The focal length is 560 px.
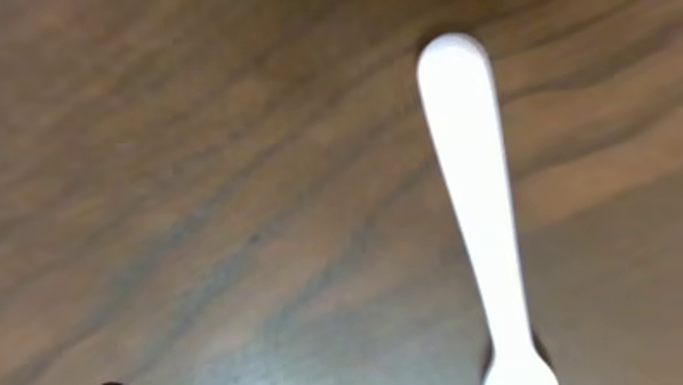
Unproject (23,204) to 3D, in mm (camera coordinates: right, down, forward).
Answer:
(-103, 4, 191)

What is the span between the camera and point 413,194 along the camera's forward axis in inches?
7.18

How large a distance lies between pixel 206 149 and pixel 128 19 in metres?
0.046

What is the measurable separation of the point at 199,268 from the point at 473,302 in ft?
0.304

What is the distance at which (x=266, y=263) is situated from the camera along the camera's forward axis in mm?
188

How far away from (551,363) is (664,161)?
78mm

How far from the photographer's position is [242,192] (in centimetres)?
18.6

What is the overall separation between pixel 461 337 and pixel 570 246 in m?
0.048

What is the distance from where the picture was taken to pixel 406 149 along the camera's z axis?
0.594 ft

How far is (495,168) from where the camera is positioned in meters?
0.179

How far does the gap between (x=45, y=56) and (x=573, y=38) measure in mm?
166

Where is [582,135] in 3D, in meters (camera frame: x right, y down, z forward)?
(0.078, -0.018, 0.177)

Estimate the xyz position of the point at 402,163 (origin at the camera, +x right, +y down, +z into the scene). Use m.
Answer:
(0.020, -0.009, 0.182)

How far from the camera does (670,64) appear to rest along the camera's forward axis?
0.173 m

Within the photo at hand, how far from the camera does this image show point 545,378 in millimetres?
185

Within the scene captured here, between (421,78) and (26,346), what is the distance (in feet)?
0.527

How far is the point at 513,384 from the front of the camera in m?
0.185

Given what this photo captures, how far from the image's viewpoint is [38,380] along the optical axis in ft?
0.648
